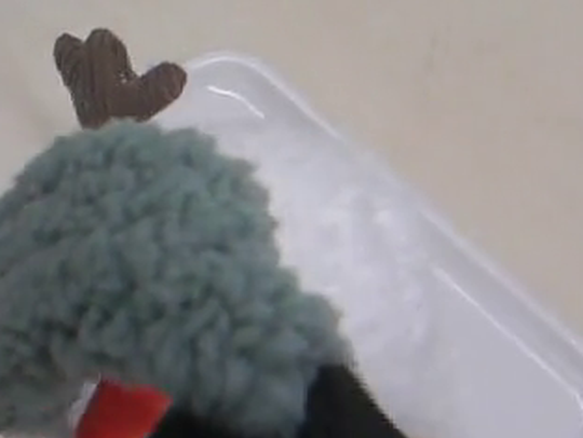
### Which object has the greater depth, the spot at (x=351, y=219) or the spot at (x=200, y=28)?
The spot at (x=200, y=28).

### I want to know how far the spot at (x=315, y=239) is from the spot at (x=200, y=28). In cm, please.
About 24.4cm.

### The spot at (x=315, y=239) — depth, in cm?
About 23.9cm.

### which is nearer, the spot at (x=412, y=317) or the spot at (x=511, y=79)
The spot at (x=412, y=317).

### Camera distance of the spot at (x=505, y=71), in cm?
About 45.7cm.

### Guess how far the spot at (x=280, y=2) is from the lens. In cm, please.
About 46.3cm.

